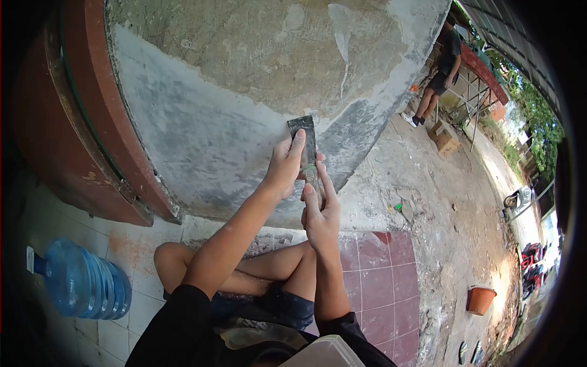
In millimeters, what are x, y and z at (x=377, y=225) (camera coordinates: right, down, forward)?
(523, 225, 935)

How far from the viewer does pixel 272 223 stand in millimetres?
766

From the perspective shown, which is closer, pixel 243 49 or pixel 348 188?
pixel 243 49

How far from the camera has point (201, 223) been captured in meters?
0.754

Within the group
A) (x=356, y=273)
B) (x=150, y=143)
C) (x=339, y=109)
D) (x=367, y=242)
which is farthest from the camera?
(x=367, y=242)

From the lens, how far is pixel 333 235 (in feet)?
0.958

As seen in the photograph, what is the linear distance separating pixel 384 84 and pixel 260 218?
31.7cm

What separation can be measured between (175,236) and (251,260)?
348 millimetres

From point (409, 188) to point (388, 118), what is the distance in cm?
112.1

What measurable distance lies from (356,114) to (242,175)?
12.68 inches

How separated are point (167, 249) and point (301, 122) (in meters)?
0.534

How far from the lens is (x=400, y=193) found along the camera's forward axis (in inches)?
43.55

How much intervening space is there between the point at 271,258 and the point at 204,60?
592 millimetres

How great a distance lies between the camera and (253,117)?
0.339 m

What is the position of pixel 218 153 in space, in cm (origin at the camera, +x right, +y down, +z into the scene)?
(-15.4, -7.6, 42.5)

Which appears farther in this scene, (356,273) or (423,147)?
(423,147)

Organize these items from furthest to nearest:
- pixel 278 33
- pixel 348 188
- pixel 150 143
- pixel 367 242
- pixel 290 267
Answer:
pixel 348 188 → pixel 367 242 → pixel 290 267 → pixel 150 143 → pixel 278 33

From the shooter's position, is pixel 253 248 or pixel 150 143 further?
pixel 253 248

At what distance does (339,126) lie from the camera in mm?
345

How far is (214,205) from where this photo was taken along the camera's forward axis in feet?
2.146

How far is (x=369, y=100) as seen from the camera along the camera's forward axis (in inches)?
11.22

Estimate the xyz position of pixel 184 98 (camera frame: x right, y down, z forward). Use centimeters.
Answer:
(-18.8, -16.6, 29.5)

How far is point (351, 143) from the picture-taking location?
0.378 meters
